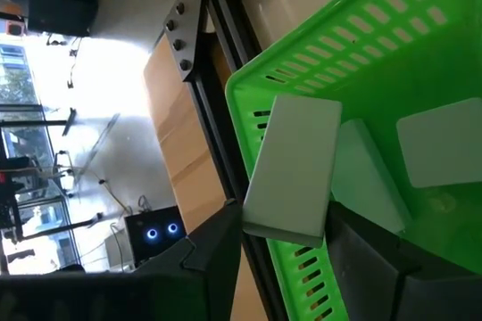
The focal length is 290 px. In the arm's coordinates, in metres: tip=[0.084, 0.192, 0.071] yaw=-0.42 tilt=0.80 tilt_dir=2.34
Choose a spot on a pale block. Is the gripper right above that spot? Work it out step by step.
Pale block: at (293, 168)
Spot straight below the gripper: (284, 213)
Offset right in the image ≈ 0.003 m
Offset up in the image ≈ 0.018 m
Image right, in the arm's axes = (cos(yaw), sin(yaw)) = (cos(-0.42), sin(-0.42)) = (0.913, -0.408)
Image up, in the arm's axes = (-sin(yaw), cos(yaw)) = (0.408, 0.913)
Move = offset right * image right + offset up * image up = 0.003 * (0.913, -0.408) + 0.018 * (0.408, 0.913) = (0.010, 0.015) m
New position = tip + move = (0.084, 0.192) + (0.010, 0.015) = (0.094, 0.207) m
Distance to move = sqrt(0.010^2 + 0.015^2) = 0.018 m
Lined up (within 0.02 m)? 0.018 < 0.02, so yes
